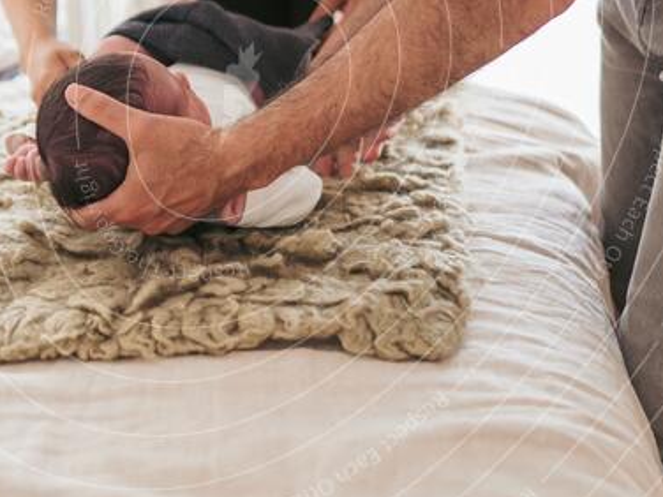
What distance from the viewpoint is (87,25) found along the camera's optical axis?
88.5 inches

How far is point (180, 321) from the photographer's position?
827mm

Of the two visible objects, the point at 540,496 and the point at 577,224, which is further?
the point at 577,224

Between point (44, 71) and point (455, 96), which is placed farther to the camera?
point (455, 96)

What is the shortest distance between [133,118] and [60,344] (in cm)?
18

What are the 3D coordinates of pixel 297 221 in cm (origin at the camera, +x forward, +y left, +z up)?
(96, 3, 2)

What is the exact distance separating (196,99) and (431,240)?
25cm

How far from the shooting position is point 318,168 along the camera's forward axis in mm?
1039

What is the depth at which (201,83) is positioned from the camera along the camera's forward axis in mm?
1068

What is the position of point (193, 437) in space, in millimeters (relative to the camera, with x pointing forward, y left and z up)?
(741, 91, -123)

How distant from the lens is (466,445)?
74cm

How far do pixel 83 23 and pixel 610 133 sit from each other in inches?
55.9

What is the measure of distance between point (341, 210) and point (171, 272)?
18cm

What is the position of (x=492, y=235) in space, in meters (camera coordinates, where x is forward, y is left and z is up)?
(1.00, -0.14, 0.01)

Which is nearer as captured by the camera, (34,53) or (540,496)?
(540,496)

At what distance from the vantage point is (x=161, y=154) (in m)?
0.85

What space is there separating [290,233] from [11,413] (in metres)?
0.29

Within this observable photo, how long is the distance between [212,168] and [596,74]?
140cm

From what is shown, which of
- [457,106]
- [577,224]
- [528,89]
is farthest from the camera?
[528,89]

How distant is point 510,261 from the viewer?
3.16 ft

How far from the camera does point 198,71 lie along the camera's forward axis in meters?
1.08

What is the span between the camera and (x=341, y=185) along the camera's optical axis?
3.39ft

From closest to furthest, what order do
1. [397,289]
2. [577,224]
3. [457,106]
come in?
1. [397,289]
2. [577,224]
3. [457,106]
